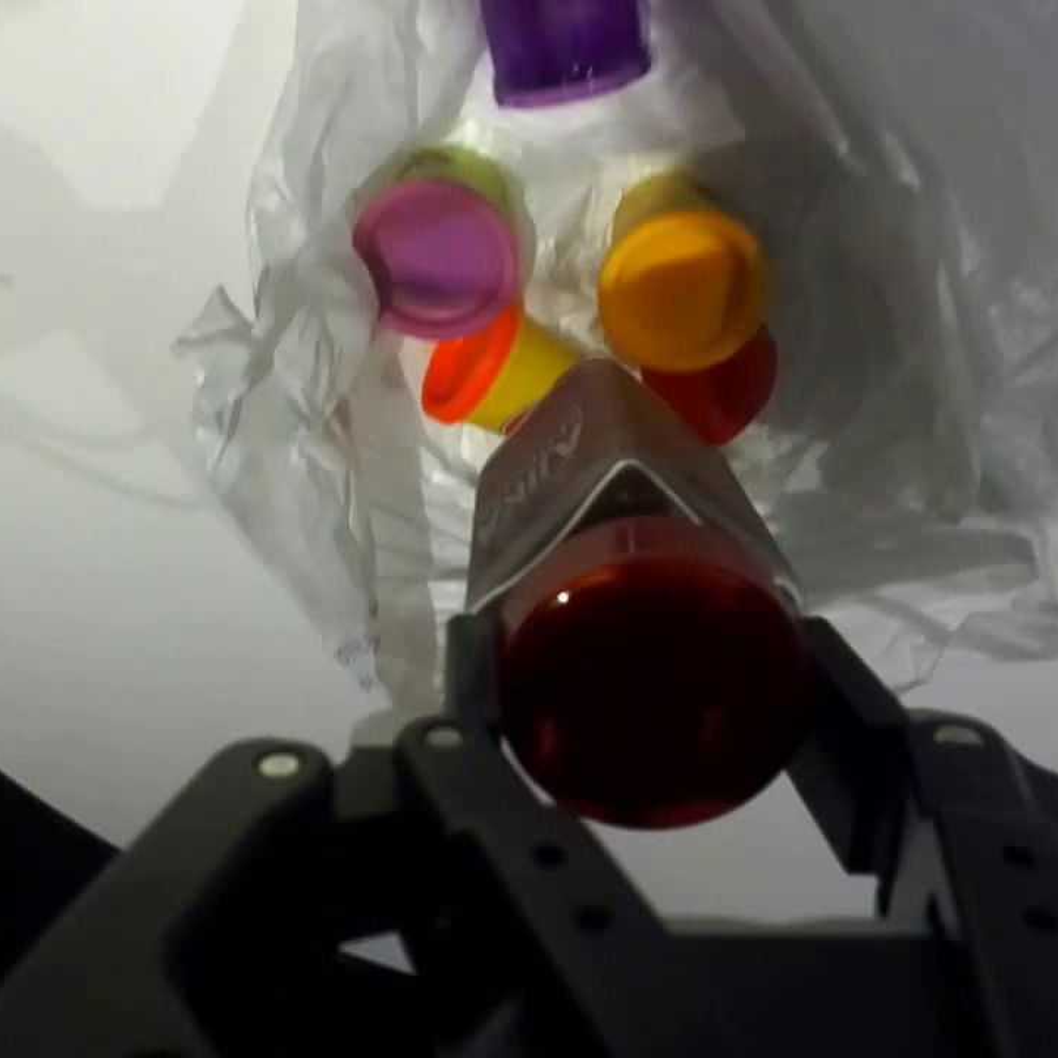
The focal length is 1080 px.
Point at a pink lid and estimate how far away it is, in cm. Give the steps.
Position in the image: (435, 244)
Endpoints: (411, 180), (469, 333)
Span in pixels = sqrt((469 - 411)^2 + (333 - 180)^2) = 164 px
Real span ≈ 4.8 cm
Distance from the camera = focal length * real span / span in pixels = 1080 * 4.8 / 164 = 31.6 cm
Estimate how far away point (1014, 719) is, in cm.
49.0
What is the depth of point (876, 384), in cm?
38.5
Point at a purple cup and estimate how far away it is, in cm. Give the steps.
Position in the image: (566, 41)
Endpoints: (491, 53), (648, 53)
Span in pixels = 648 - 491 = 157 px
Real span ≈ 4.3 cm
Distance from the camera = focal length * real span / span in pixels = 1080 * 4.3 / 157 = 29.6 cm
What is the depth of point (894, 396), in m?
0.39
